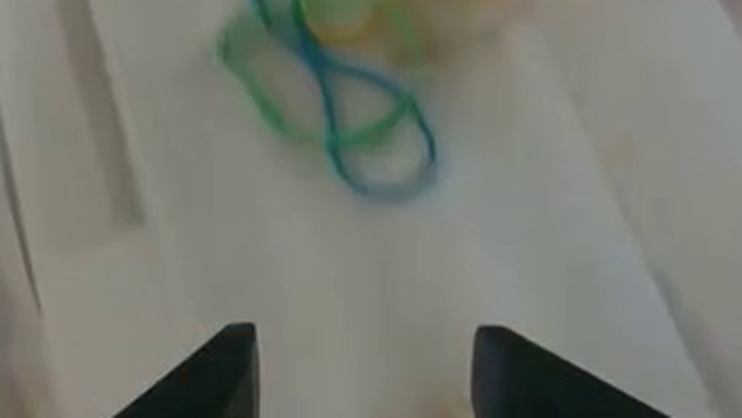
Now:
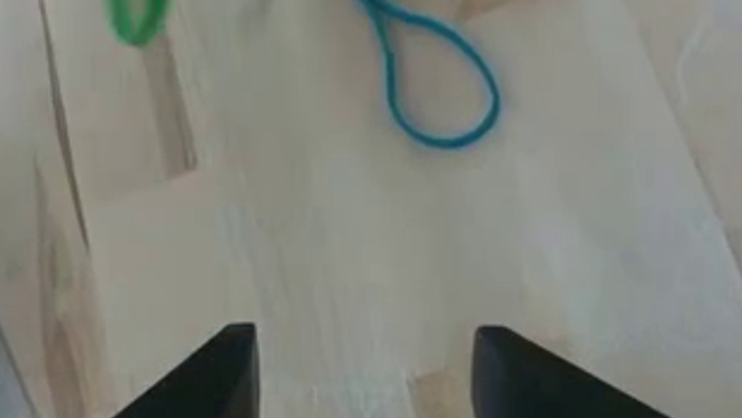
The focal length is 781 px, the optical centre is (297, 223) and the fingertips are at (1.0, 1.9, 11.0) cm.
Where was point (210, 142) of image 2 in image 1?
[157, 197]
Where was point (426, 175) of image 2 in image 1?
[365, 221]
